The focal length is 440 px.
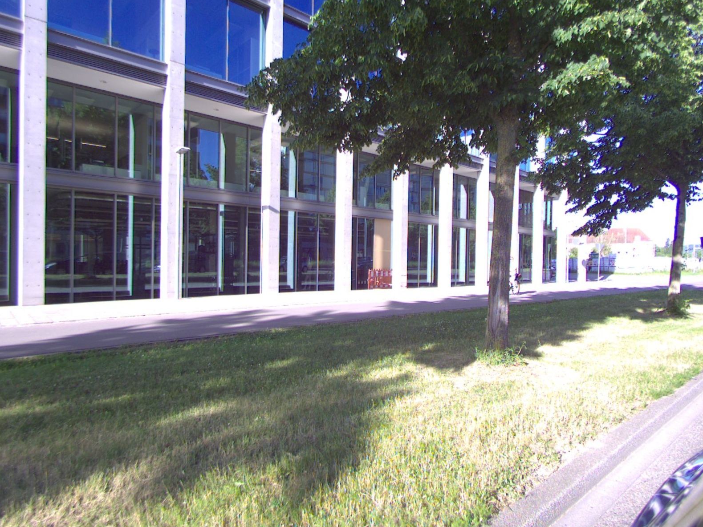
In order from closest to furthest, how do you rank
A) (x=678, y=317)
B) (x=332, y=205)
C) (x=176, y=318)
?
(x=176, y=318), (x=678, y=317), (x=332, y=205)

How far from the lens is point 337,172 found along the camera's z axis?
62.1 ft

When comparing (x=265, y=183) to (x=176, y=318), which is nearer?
(x=176, y=318)

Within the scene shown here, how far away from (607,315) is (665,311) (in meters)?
2.58

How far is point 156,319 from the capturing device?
9578 mm

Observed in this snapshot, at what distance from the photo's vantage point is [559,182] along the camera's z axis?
1516 cm

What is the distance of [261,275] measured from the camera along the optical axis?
53.7 feet

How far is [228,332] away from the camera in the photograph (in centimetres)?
855

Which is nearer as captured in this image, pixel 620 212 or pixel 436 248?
pixel 620 212

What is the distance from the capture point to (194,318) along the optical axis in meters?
10.0

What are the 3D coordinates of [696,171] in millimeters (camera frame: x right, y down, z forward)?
(9848, -2552, 13173)

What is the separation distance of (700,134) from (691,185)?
3.52 m

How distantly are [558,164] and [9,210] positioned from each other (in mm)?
16557

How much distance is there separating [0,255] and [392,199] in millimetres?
17133

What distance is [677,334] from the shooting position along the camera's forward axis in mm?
8673

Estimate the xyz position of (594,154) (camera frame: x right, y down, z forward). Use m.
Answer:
(7.88, -3.41, 14.77)

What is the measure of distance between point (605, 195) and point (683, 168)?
198 cm

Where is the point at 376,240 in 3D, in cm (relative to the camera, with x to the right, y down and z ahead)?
(126, -117, 2296)

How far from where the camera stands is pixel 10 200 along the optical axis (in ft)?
44.5

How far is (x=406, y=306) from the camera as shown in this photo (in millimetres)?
13651

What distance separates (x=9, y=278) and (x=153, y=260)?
4338 mm

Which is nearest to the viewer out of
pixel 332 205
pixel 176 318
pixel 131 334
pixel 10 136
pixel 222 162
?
pixel 131 334

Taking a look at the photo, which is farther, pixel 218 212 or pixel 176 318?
pixel 218 212
